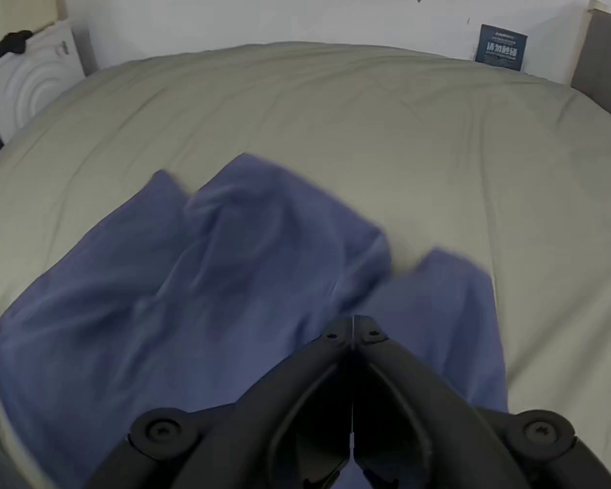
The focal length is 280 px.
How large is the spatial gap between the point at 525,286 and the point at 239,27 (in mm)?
1121

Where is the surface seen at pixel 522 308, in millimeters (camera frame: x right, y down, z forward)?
(184, 64, 186)

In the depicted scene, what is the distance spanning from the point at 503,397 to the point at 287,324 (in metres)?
0.170

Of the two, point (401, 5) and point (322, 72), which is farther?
point (401, 5)

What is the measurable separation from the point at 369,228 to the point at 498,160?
0.742ft

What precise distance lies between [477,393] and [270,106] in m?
0.469

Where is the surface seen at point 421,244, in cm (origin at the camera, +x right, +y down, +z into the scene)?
(10.7, 0.2, 24.0)

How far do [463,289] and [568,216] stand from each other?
0.196 meters

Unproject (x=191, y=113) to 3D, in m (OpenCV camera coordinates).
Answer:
(-0.216, -0.227, 0.442)

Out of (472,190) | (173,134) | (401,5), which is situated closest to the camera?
(472,190)

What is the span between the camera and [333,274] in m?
0.219

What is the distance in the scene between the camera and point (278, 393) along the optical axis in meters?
0.069

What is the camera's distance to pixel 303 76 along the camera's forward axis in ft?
1.656

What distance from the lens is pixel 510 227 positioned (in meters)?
0.233

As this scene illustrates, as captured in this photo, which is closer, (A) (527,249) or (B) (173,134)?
(A) (527,249)

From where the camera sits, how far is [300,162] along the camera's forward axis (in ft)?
1.068

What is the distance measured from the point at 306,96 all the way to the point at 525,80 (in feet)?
2.036

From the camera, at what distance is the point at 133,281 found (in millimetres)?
236

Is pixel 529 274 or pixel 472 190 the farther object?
pixel 472 190

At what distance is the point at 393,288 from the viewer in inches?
7.93

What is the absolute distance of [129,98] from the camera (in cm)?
56.4

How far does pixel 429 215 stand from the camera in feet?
0.848

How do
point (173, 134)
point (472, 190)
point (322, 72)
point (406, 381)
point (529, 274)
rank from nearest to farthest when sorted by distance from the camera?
point (406, 381)
point (529, 274)
point (472, 190)
point (173, 134)
point (322, 72)
